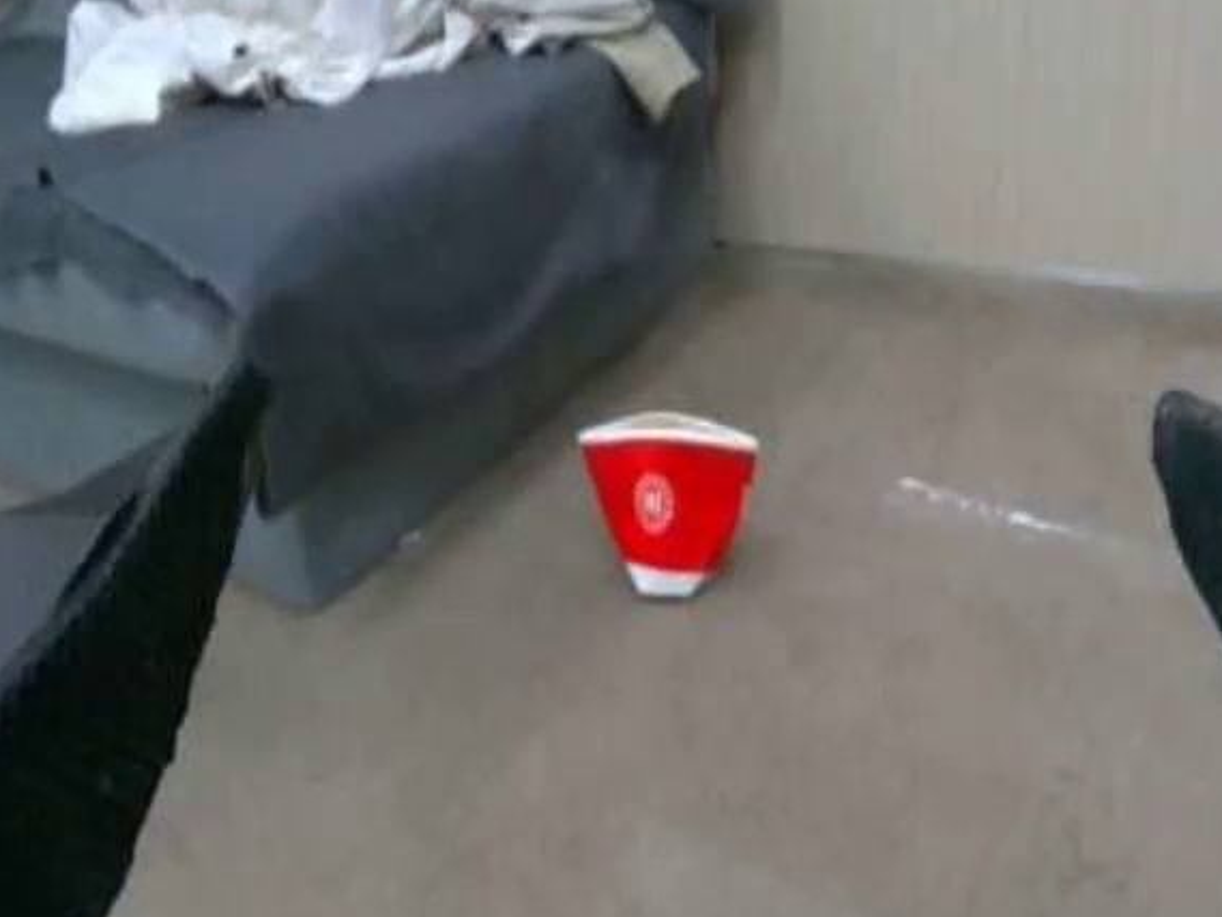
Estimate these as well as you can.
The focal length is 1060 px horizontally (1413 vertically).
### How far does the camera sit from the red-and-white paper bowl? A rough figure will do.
85 cm

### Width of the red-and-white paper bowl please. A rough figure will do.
13 cm

